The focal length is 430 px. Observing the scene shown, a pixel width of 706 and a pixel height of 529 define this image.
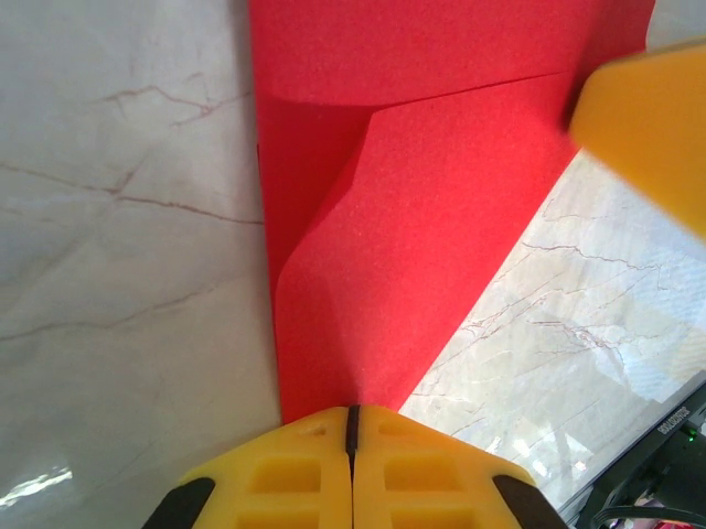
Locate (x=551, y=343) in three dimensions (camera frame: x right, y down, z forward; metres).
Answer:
(0.066, 0.025, 0.140)

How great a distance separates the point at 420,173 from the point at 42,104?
0.174ft

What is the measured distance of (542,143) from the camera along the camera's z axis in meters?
0.09

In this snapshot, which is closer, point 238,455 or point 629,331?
point 238,455

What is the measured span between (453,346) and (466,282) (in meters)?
0.02

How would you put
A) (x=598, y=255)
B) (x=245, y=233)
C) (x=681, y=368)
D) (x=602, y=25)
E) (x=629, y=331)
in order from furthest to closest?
(x=681, y=368)
(x=629, y=331)
(x=598, y=255)
(x=602, y=25)
(x=245, y=233)

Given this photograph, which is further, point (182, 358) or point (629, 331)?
point (629, 331)

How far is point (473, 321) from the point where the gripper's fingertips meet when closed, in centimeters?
4.0

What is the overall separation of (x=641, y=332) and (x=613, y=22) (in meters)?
0.15

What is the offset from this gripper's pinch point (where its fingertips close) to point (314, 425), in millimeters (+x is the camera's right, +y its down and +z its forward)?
(-7, -6, -13)

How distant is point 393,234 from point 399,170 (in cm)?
1.1

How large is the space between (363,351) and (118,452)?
0.04m

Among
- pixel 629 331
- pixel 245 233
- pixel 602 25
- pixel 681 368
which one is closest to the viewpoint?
pixel 245 233

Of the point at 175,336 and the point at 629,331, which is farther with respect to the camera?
the point at 629,331

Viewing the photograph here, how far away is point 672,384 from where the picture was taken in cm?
28.9

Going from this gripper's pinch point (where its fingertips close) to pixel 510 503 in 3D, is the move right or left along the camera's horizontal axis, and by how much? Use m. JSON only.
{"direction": "right", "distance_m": 0.020}

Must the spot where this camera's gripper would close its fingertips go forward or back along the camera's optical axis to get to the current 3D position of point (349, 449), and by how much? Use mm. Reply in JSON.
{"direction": "back", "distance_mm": 23}

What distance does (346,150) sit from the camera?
6.4cm

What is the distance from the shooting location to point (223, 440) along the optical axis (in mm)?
76

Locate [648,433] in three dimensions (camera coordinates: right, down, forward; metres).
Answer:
(0.223, 0.124, 0.317)

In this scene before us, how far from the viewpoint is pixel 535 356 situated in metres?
0.14

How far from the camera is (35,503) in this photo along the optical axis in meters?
0.06

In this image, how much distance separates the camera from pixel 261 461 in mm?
68

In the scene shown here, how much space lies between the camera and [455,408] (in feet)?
0.40

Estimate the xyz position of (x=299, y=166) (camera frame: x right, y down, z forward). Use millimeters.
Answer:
(-7, -14, 60)

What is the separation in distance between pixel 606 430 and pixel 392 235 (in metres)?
0.23

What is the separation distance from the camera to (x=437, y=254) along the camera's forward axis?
8.5 cm
